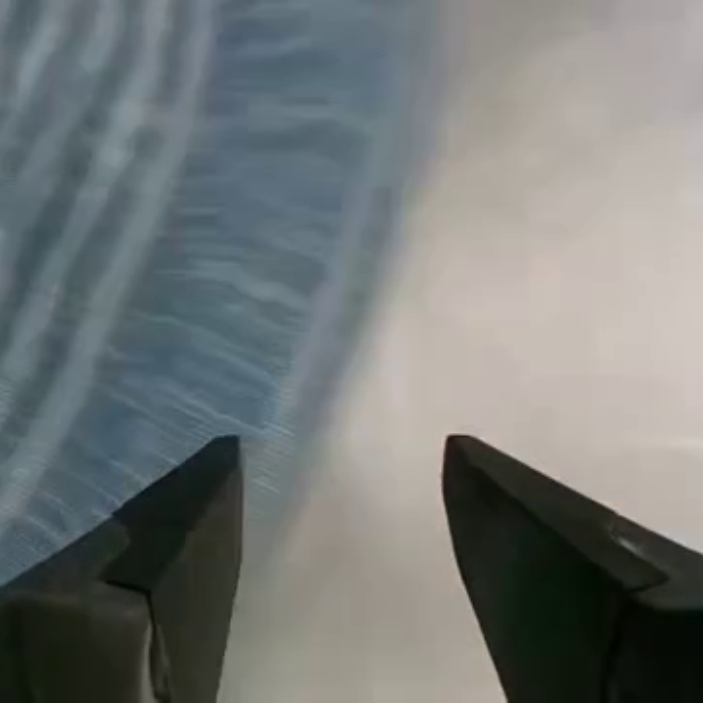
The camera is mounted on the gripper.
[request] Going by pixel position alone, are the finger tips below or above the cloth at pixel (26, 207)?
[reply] below
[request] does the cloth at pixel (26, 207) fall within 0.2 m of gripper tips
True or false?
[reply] true
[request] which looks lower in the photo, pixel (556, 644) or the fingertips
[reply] pixel (556, 644)
